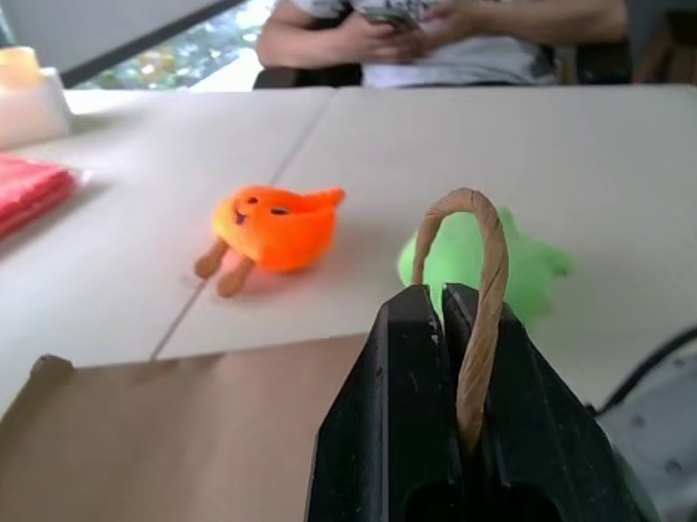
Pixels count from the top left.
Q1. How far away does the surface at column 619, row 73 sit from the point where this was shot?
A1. 899 mm

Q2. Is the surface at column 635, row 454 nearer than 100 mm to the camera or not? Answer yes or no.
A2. no

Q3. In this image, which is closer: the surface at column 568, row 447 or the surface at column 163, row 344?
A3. the surface at column 568, row 447

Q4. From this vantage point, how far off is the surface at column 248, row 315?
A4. 380 mm

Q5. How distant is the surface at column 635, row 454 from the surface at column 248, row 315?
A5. 253 mm

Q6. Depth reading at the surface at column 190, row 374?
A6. 335 mm

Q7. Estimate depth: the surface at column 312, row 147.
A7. 589 mm

